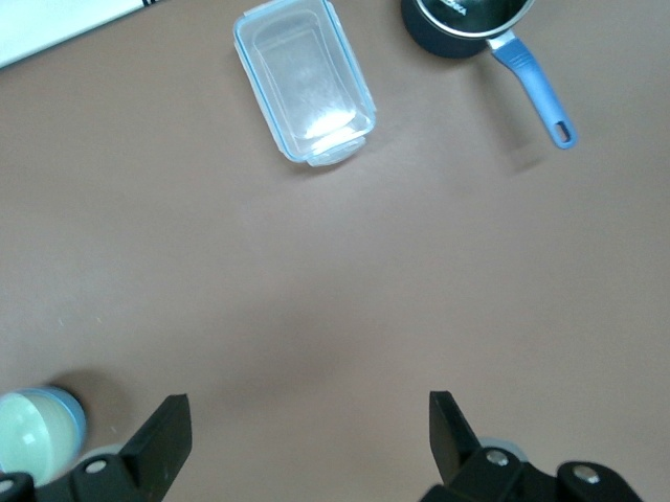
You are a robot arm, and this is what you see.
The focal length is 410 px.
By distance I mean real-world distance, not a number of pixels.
Q1. how far the point at column 211, row 458 from the point at column 258, row 39
A1. Approx. 62.9 centimeters

Q2. From where this photo was taken, how far away is the point at column 365, row 119?
A2. Approx. 53.5 centimeters

Q3. So how far is the point at column 73, row 27 from the point at column 266, row 49?
A3. Approx. 28.1 centimeters

Q4. depth from camera for the point at column 73, row 27
A4. Approx. 56.7 centimeters

Q5. For the point at column 258, row 39 and the point at column 80, row 377, which is farther from the camera?
A5. The point at column 80, row 377

